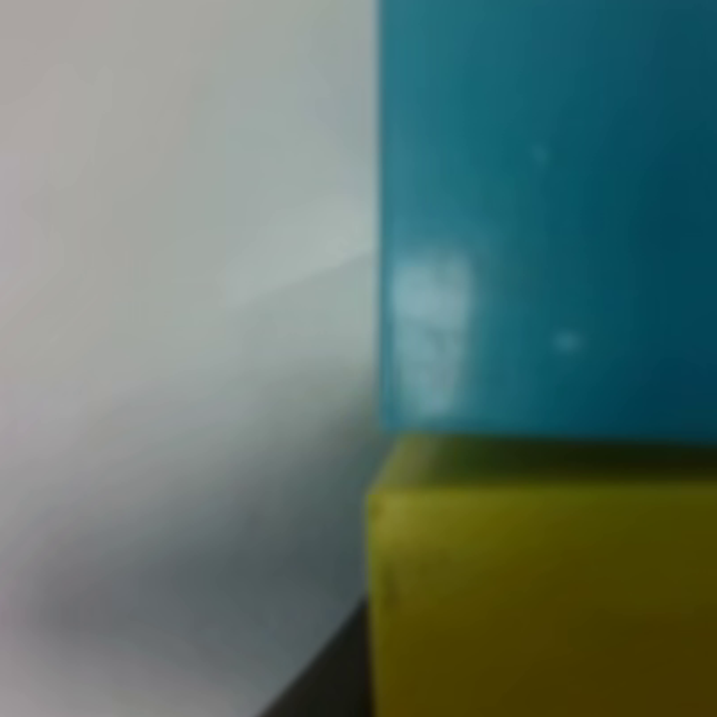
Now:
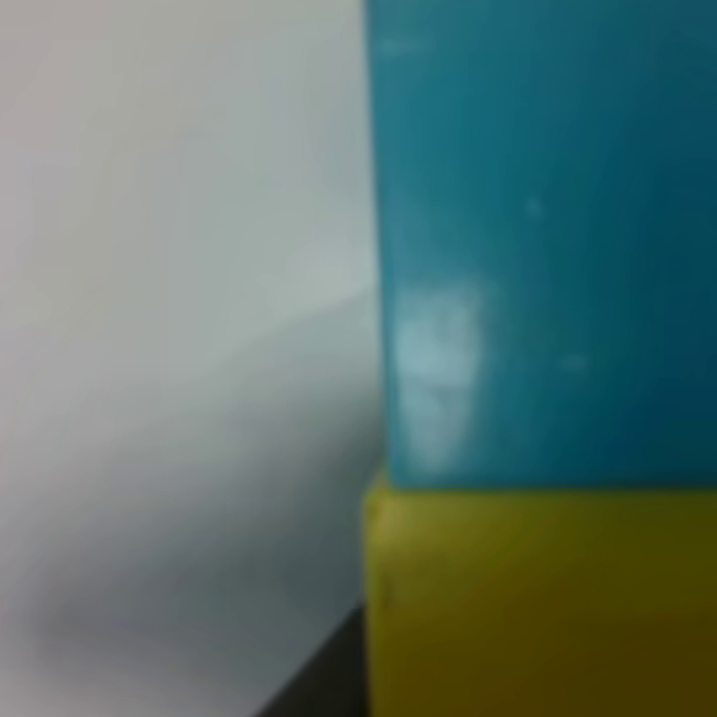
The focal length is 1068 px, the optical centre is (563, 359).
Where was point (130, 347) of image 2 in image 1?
[119, 311]
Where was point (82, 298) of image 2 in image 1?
[71, 260]
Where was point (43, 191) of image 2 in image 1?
[32, 151]
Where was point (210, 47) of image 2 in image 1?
[203, 7]
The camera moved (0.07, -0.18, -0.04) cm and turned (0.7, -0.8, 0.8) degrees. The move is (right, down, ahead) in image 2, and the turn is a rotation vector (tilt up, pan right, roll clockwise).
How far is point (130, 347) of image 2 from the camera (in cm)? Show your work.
Match in image 1: (119, 311)
Lens distortion: small
With the camera's turn undone = (119, 311) rotated by (-0.7, 0.8, -0.8) degrees = (136, 330)
Parallax in y = 330 - 347 = -17 px
Pixels from centre = 330 - 359 = -29 px
Depth = (focal length * move down - pixels from centre * move ahead) / parallax = (1068 * (-0.18) - (-29) * (-0.04)) / (-17) = (-192.24 - 1.16) / (-17) = -193.4 / (-17) = 11.4 cm
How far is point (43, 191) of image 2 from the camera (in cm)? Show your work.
Match in image 1: (32, 151)
Lens distortion: too large to triangulate
Depth: about 11.8 cm
